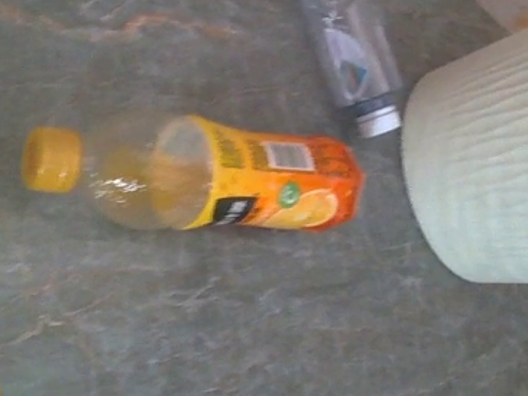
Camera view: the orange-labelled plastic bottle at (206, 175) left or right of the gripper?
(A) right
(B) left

(B)

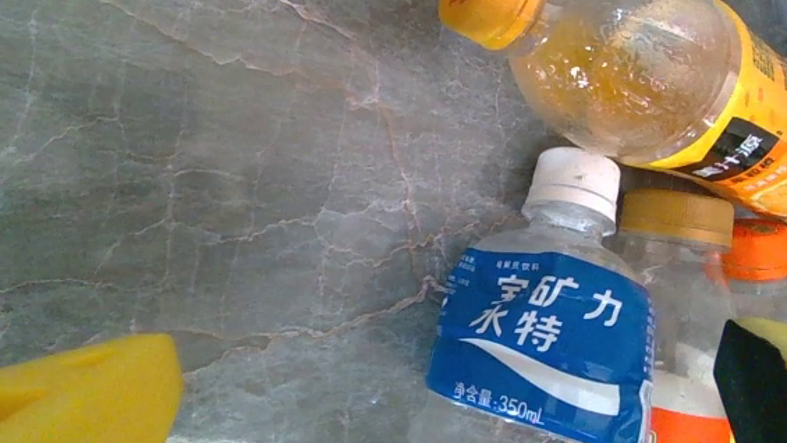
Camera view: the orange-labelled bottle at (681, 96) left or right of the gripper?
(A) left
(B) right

(B)

